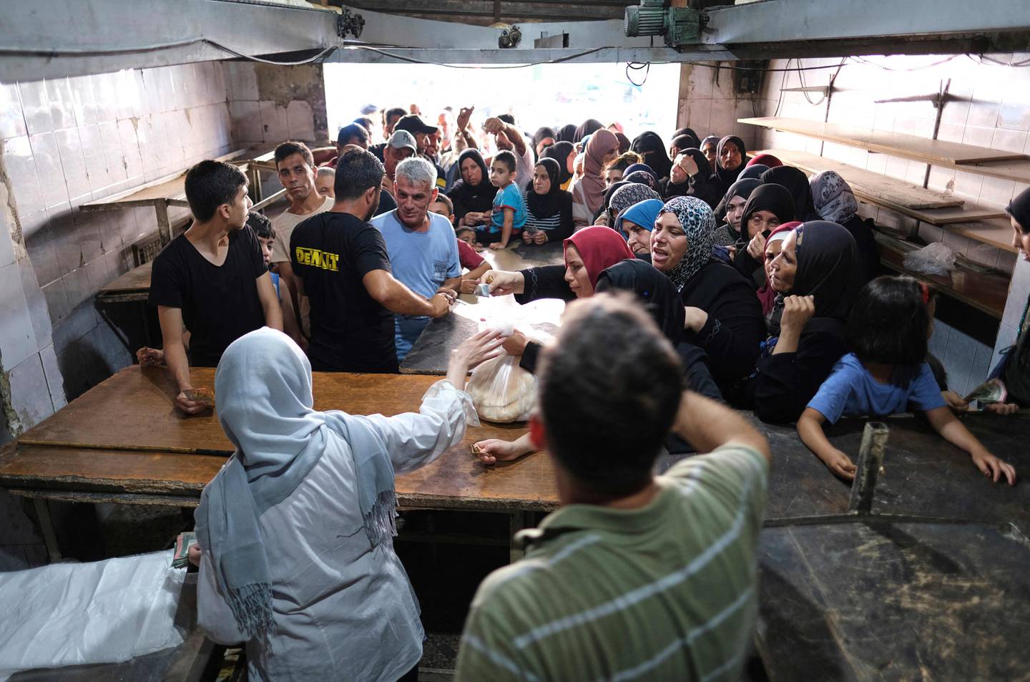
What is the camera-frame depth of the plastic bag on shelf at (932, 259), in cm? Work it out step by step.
Edge pixels: (903, 257), (956, 259)
Physical size across the line of sight: about 38.1 cm
Size in pixels = sqrt((956 - 903)^2 + (259 - 257)^2) = 53 px
Focal length: about 640 px
Distance = focal length * physical size / size in pixels = 640 * 38.1 / 53 = 460.1 cm
